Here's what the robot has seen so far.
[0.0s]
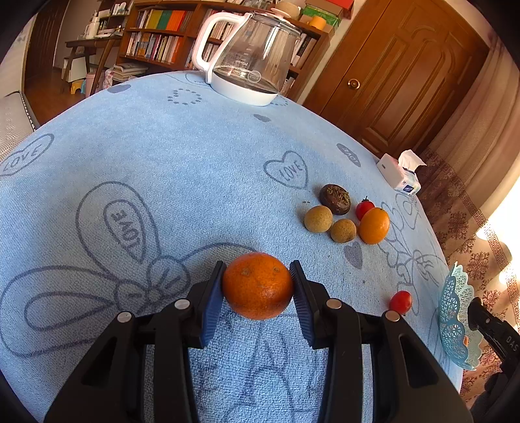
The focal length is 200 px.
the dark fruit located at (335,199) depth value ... 214 millimeters.
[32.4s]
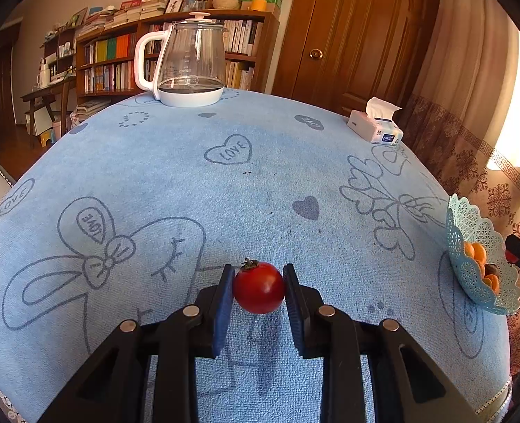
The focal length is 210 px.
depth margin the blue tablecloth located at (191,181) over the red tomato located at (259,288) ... 109 millimeters.
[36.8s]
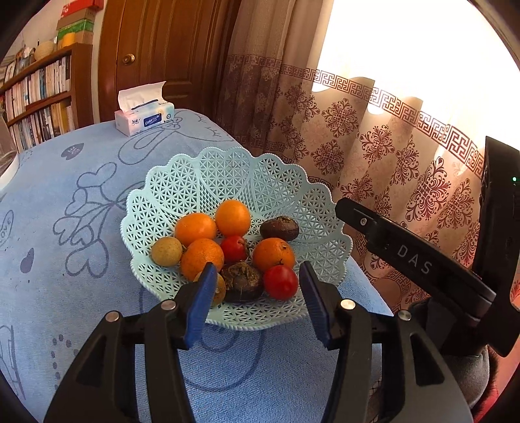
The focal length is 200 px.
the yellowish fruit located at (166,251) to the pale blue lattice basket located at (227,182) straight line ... 137 millimeters.
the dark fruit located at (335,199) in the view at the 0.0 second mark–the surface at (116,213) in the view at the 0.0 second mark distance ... 212 millimeters.
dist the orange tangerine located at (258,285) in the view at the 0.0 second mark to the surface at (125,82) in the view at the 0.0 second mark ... 336 millimeters.
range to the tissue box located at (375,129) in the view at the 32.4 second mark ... 402 millimeters.
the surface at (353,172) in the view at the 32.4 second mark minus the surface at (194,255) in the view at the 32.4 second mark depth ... 144 millimeters.
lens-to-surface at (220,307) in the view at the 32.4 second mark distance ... 81 millimeters.
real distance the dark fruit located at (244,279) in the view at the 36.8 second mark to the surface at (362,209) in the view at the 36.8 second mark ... 106 millimeters.
